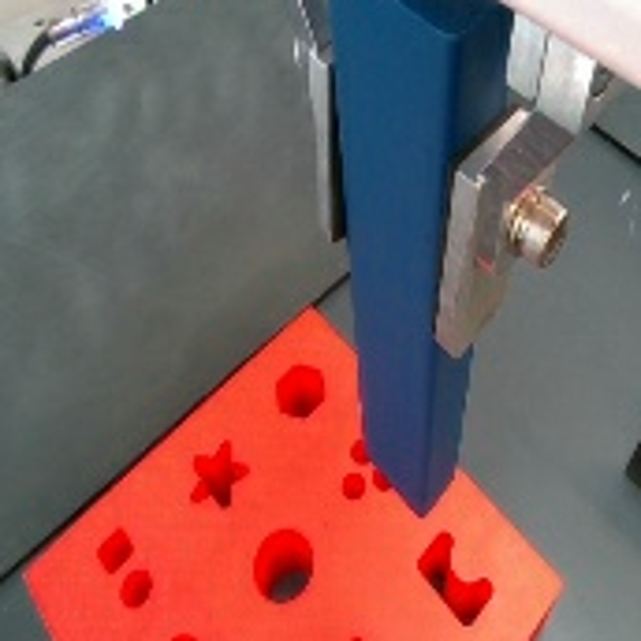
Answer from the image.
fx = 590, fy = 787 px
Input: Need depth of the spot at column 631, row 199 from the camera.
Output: 54 centimeters
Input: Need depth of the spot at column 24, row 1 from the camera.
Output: 76 centimeters
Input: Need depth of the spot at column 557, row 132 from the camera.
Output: 12 centimeters
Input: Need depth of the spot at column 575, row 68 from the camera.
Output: 10 centimeters
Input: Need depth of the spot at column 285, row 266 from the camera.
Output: 49 centimeters
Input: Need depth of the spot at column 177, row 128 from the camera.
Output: 45 centimeters
